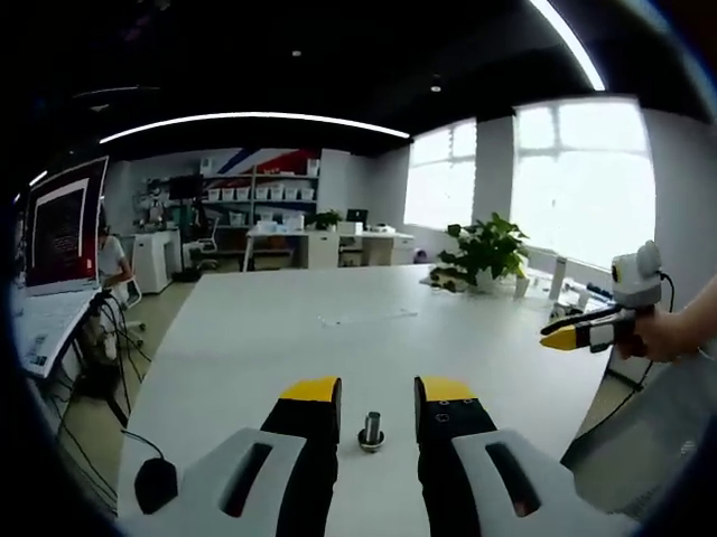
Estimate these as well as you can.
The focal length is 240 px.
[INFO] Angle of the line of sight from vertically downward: 76 deg
